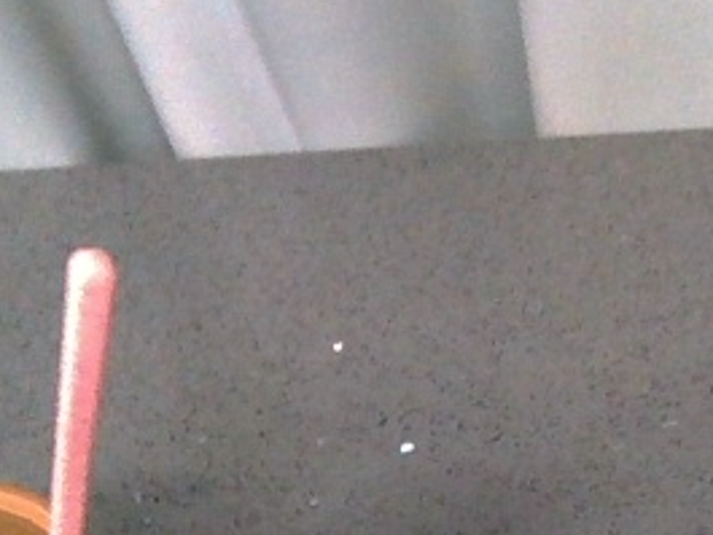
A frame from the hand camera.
**Question:** If you stretched a string from point (499, 202) straight to point (585, 114), how long would it be?
1) 11.8 centimeters 2) 6.9 centimeters
**Answer:** 2)

**Question:** Can you tell how far point (453, 528) is from the camera?
1) 66.6 centimeters 2) 38.5 centimeters
**Answer:** 2)

**Question:** Tell me whether point (504, 192) is closer to the camera than point (657, 490).
1) No 2) Yes
**Answer:** 1)

**Question:** Depth estimate for point (458, 313), please.
1) 111.1 centimeters 2) 46.4 centimeters 3) 71.8 centimeters
**Answer:** 2)

**Question:** Looking at this photo, what's the depth of point (585, 114)?
1) 53.4 centimeters 2) 96.5 centimeters 3) 174.7 centimeters
**Answer:** 1)

